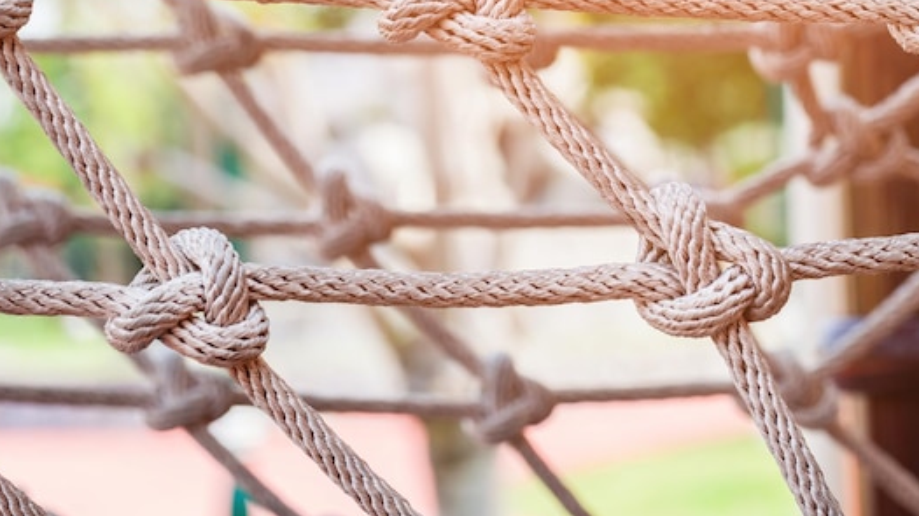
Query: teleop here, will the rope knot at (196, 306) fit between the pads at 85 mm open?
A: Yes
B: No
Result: A: Yes
